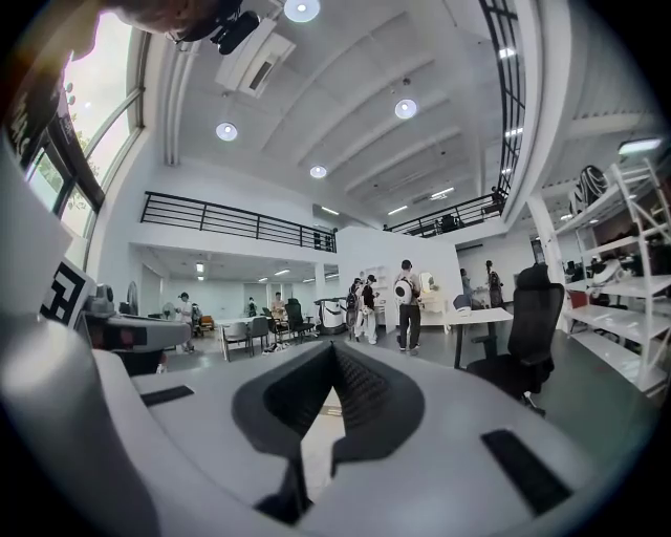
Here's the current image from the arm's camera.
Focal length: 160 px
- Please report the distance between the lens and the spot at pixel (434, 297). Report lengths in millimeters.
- 3299 millimeters.
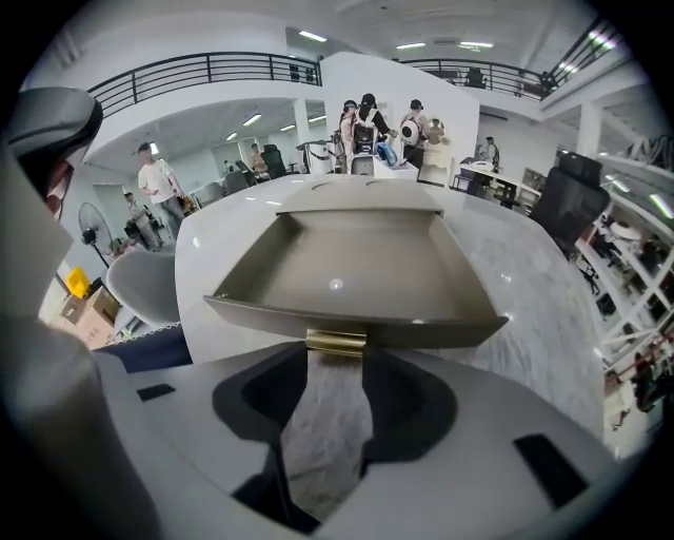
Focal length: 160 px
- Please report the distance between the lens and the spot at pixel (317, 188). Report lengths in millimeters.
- 258 millimeters.
